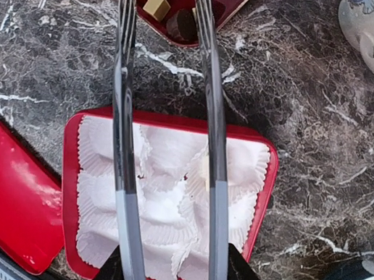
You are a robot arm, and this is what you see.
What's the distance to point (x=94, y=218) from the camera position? 26.0 centimetres
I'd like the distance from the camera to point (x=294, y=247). 26.7 centimetres
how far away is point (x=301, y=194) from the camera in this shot 25.3 centimetres
